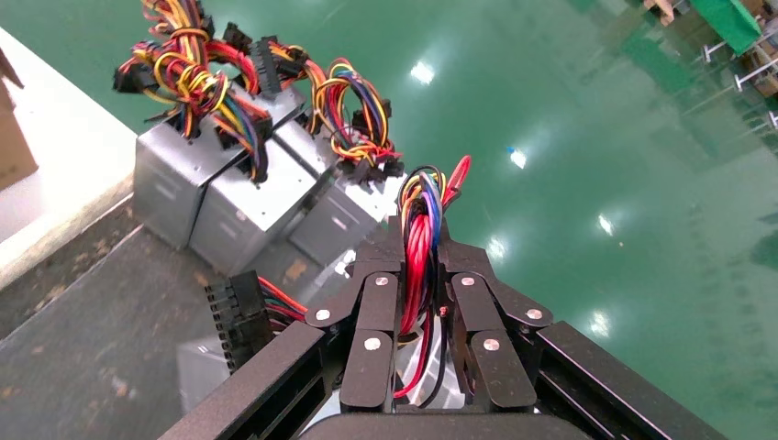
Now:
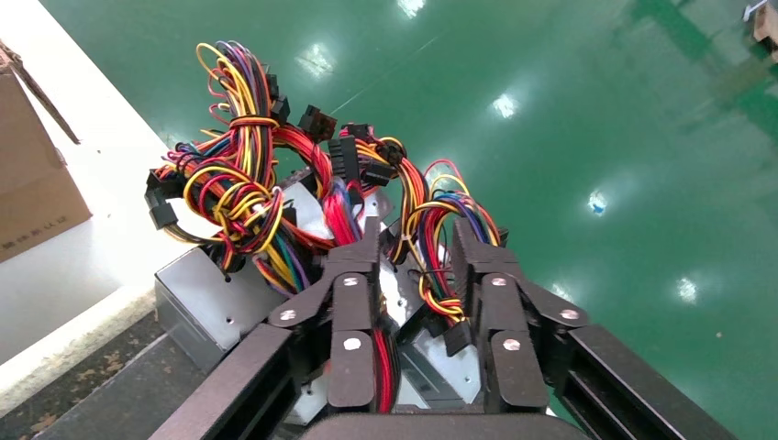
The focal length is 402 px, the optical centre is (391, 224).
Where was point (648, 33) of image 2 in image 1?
out of view
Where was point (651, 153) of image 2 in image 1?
[557, 101]
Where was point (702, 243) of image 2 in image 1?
[607, 174]
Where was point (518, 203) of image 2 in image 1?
[444, 157]
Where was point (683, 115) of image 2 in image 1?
[581, 66]
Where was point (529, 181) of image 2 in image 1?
[452, 136]
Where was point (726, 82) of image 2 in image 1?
[613, 33]
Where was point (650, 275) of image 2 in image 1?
[567, 206]
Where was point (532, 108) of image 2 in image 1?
[446, 70]
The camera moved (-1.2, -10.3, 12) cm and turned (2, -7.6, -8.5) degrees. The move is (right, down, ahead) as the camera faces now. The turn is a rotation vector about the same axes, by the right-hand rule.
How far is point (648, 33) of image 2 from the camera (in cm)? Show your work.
Same point in image 1: out of view, so can't triangulate
Depth: about 291.8 cm
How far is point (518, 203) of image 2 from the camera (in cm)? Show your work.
Same point in image 1: (444, 157)
Lens distortion: small
Corrected for the turn = (444, 157) rotated by (-2, 7.6, 8.5) degrees = (508, 182)
Shift in y = 182 - 203 = -21 px
Pixels from centre = 182 - 224 = -42 px
Depth = (focal length * move down - pixels from centre * move ahead) / shift = (402 * (-10.3) - (-42) * 12) / (-21) = (-4140.6 - (-504)) / (-21) = -3636.6 / (-21) = 173.2 cm
